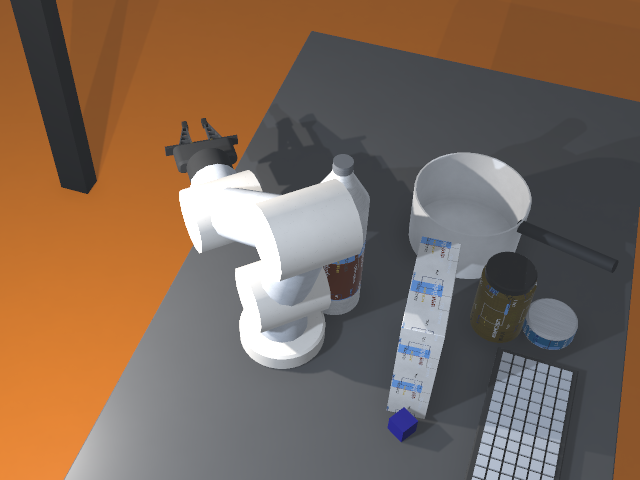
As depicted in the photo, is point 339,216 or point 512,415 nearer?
point 339,216

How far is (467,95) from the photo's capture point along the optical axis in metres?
1.82

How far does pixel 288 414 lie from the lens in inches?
51.61

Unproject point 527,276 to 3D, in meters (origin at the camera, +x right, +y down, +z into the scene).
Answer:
(0.318, 0.056, 1.323)

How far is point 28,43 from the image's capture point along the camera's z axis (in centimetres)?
209.3

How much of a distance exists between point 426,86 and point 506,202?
39.4cm

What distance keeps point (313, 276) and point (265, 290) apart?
10.5cm

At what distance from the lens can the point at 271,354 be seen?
133.9 centimetres

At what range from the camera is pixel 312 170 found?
1660 mm

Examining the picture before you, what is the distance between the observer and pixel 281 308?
126.5 cm

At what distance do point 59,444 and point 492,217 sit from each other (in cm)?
109.9

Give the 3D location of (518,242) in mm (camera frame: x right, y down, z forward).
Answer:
(349, 4, 1518)

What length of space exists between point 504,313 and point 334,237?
398mm

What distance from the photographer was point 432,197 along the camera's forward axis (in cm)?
159.8

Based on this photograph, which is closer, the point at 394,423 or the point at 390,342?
the point at 394,423

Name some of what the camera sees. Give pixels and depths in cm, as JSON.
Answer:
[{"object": "box", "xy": [424, 326], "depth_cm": 115.7}, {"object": "pot", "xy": [481, 209], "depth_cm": 160.1}]

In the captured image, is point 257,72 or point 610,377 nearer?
point 610,377

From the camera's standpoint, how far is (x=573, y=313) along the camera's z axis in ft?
4.63
